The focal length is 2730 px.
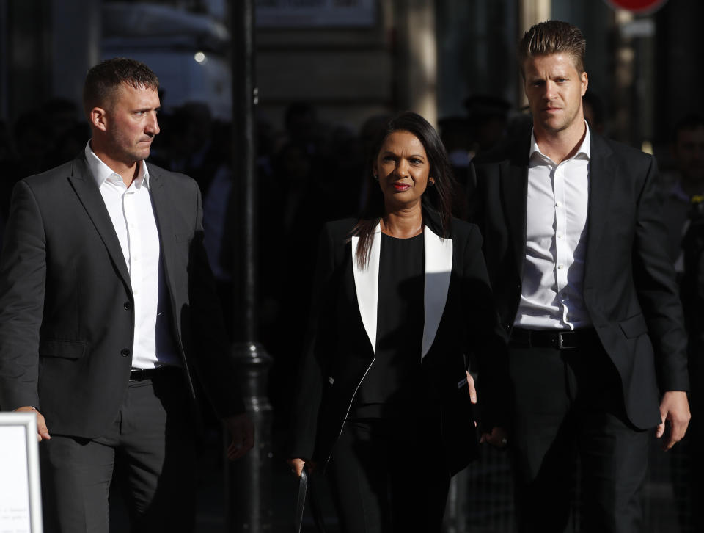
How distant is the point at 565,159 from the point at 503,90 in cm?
2706

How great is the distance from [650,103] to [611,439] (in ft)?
172

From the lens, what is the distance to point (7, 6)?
28016 millimetres

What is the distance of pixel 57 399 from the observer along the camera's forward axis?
9.16 metres

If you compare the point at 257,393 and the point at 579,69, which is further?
the point at 257,393

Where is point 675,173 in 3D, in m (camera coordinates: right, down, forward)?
(2.57, -0.74, 21.77)

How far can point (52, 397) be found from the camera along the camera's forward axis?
9156 mm

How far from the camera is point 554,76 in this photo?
9.77 meters

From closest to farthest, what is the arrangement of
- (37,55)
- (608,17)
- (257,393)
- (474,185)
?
(474,185) < (257,393) < (37,55) < (608,17)

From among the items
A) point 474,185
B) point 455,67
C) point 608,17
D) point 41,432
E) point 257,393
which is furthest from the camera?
point 608,17

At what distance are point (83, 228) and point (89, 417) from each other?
0.65m

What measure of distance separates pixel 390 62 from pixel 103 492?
943 inches

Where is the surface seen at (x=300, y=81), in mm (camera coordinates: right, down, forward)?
(-619, -2207, 32719)

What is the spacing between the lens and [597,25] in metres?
60.6

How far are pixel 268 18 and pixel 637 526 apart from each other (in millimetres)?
21756

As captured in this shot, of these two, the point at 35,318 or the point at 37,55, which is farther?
the point at 37,55

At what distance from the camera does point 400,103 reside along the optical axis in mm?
32937

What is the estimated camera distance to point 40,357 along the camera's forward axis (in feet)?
30.3

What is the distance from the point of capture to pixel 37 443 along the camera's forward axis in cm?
814

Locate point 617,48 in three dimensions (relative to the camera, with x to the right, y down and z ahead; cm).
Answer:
(582, -476, 5991)

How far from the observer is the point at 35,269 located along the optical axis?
29.8 feet

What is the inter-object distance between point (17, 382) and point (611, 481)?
7.28 ft

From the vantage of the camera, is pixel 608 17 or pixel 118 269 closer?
pixel 118 269
